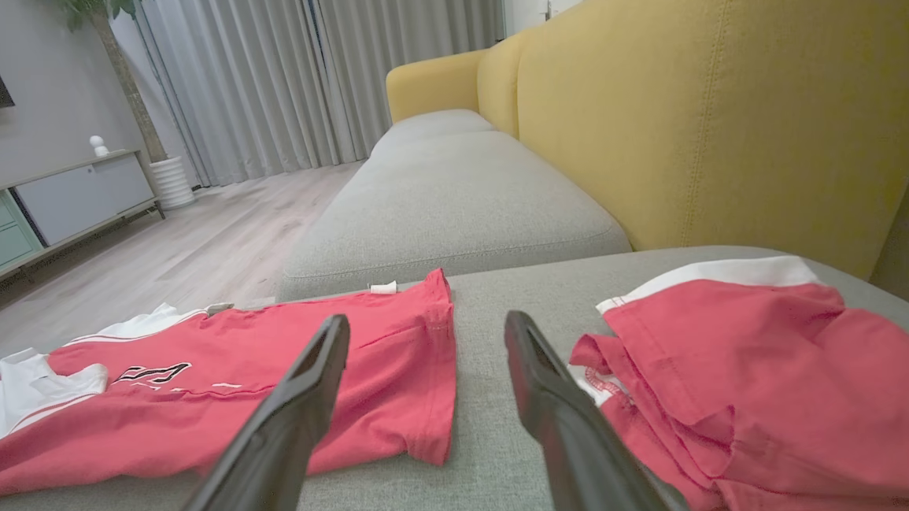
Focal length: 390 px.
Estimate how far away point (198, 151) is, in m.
3.557
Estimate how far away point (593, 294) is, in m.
0.334
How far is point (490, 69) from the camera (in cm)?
188.6
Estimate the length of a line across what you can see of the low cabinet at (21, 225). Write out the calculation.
Physical size: about 35.6 cm
Opposite edges: (3, 187), (37, 258)
Size in the image = sqrt((37 - 3)^2 + (258 - 187)^2) = 79 px
